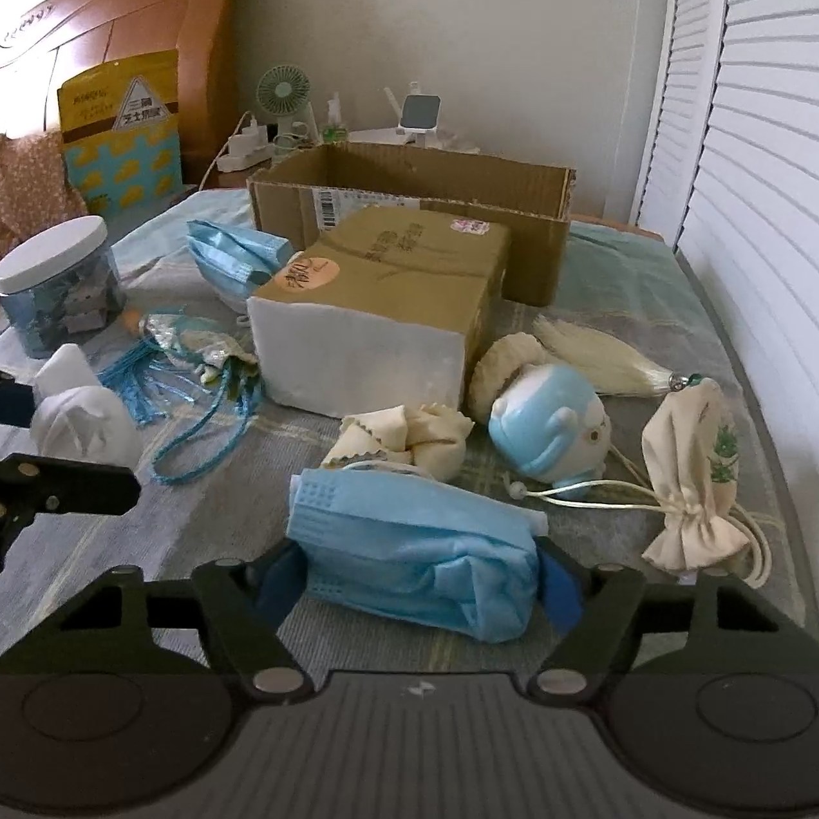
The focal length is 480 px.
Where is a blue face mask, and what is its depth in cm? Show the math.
Position in the image: (411, 548)
Endpoints: (289, 518), (537, 580)
Span in the image = √((537 - 289)² + (580 - 518)²) = 256 px
Real span ≈ 6.7 cm
Depth = focal length × real span / span in the image = 480 × 6.7 / 256 = 12.6 cm
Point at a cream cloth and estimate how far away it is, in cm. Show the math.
Position in the image: (425, 438)
Endpoints: (341, 430), (465, 445)
Span in the image = √((465 - 341)² + (445 - 430)²) = 125 px
Real span ≈ 4.7 cm
Depth = focal length × real span / span in the image = 480 × 4.7 / 125 = 18.0 cm
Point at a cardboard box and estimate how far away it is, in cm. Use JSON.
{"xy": [310, 190], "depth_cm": 28.3}
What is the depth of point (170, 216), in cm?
44.6
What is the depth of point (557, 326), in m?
0.249
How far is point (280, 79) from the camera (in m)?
0.654
